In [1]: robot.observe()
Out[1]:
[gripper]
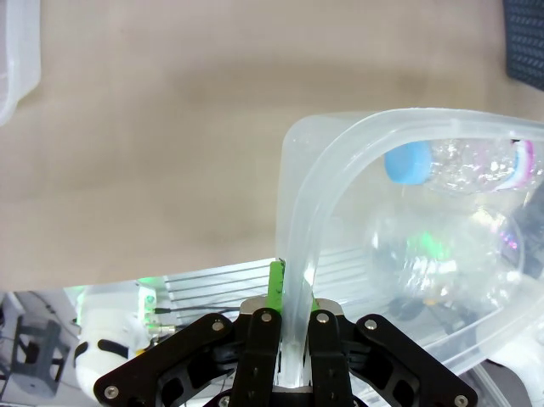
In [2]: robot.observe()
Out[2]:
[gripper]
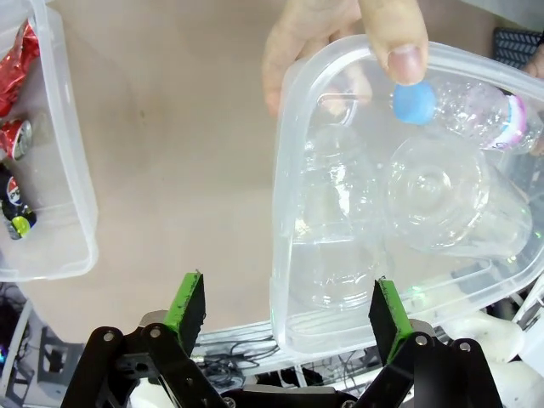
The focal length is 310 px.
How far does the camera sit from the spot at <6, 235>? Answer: 14.4 inches.
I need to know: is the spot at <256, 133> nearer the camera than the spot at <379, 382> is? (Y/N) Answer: N.
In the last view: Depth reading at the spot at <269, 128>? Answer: 15.4 inches.
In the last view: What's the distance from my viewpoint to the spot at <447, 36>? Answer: 14.3 inches.
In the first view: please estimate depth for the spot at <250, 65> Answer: 12.6 inches.
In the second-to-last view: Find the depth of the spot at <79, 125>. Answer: 11.9 inches.
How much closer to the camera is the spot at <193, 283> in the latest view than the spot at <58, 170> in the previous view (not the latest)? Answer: 7.4 inches.
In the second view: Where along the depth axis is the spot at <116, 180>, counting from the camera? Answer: 14.9 inches.
